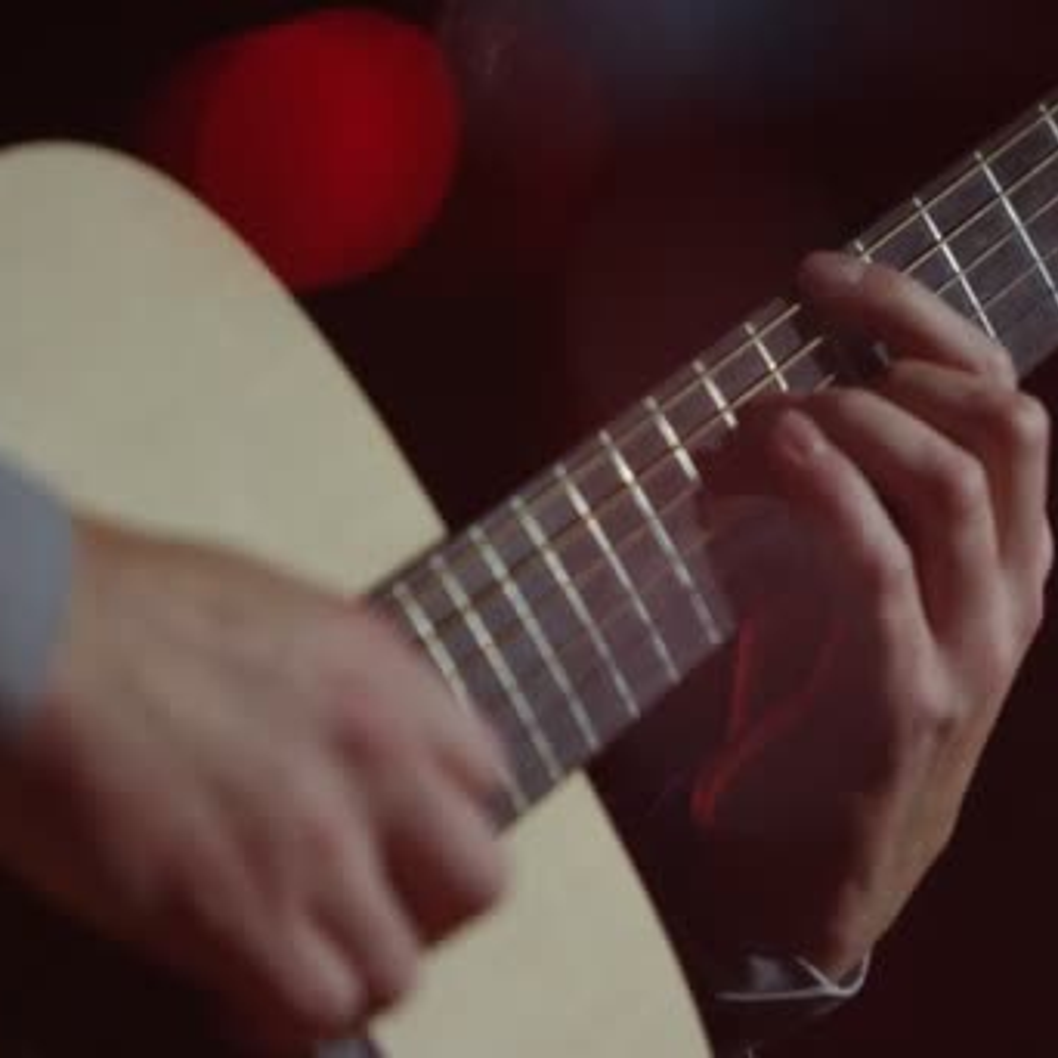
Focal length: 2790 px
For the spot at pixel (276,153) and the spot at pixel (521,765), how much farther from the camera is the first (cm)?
By about 10.2 centimetres.

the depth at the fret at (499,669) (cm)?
Its depth is about 59.6 centimetres.

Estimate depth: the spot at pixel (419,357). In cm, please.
Close to 70.6 centimetres.

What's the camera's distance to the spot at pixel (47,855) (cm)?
Approximately 50.2 centimetres.

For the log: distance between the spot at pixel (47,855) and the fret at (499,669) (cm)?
My estimate is 11.9 centimetres.

